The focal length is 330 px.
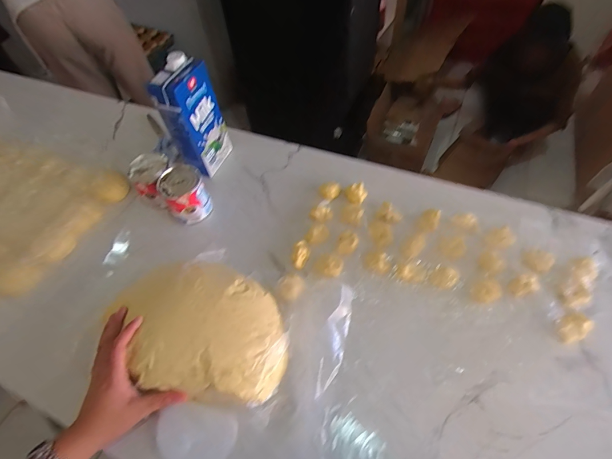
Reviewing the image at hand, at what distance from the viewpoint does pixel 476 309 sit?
47.1 centimetres

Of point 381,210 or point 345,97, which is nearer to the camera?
point 381,210

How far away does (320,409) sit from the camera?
412 millimetres

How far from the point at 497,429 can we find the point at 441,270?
8.12 inches

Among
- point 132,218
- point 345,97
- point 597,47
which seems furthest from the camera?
point 597,47

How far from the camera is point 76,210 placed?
0.598 m

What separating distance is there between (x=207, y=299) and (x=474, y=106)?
184.8 cm

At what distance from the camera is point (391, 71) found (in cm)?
190.9

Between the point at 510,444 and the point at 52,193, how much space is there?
2.660 ft

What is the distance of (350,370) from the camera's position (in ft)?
1.427

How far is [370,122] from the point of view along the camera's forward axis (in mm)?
1559

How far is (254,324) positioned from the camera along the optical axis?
1.453 ft

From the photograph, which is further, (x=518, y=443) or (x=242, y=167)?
(x=242, y=167)

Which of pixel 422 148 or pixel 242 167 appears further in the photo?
pixel 422 148

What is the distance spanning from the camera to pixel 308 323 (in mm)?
462

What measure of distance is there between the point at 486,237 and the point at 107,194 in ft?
2.224

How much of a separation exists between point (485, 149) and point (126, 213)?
158.7cm

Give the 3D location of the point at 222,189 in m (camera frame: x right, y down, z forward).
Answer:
(-0.175, -0.084, 0.697)

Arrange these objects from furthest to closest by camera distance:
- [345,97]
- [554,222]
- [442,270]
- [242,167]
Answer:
[345,97], [242,167], [554,222], [442,270]

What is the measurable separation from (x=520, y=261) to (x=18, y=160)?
94.3cm

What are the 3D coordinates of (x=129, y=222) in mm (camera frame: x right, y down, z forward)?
(-329, -13, 620)

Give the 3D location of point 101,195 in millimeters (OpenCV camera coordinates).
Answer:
(-384, -64, 625)

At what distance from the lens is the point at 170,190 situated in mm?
554
